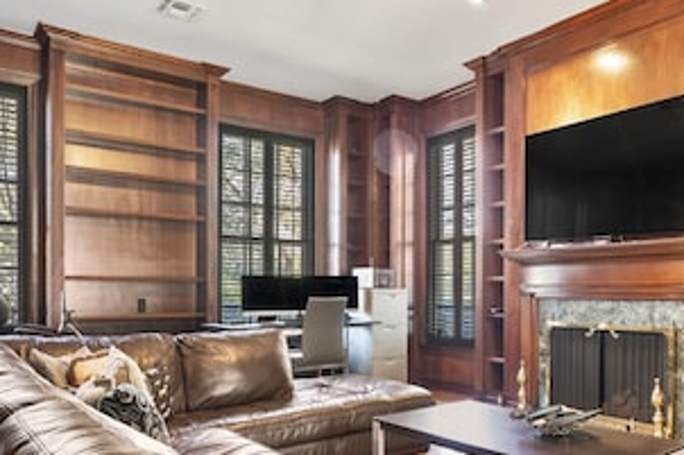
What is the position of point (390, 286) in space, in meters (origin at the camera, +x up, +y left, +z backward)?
(-0.61, -0.53, -6.64)

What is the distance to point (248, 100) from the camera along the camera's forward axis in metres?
6.74

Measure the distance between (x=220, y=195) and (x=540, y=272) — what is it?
3229 mm

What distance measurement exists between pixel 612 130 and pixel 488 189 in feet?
4.86

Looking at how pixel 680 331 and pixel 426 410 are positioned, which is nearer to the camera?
pixel 426 410

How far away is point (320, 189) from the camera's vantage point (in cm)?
700

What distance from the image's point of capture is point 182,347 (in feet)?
11.5

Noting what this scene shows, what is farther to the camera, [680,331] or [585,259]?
[585,259]

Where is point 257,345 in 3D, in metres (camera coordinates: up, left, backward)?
(-0.65, 0.43, -3.64)

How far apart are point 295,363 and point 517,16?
9.91ft

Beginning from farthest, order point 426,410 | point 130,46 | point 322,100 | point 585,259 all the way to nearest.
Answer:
point 322,100 > point 130,46 > point 585,259 > point 426,410

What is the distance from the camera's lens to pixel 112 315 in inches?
232

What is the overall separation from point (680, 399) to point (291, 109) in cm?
478

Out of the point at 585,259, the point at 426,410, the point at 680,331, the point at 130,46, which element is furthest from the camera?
the point at 130,46

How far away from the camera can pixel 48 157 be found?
5.62m

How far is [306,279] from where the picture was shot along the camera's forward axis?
639cm

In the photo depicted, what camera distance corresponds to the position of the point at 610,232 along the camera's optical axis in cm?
401

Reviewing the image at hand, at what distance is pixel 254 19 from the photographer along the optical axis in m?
5.08

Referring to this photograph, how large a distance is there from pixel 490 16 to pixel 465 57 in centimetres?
90

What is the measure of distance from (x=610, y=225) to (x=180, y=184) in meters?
3.83

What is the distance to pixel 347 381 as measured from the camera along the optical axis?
3934 mm

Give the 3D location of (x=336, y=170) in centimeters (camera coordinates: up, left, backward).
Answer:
(55, 0, -690)

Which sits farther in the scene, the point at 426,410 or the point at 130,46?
the point at 130,46
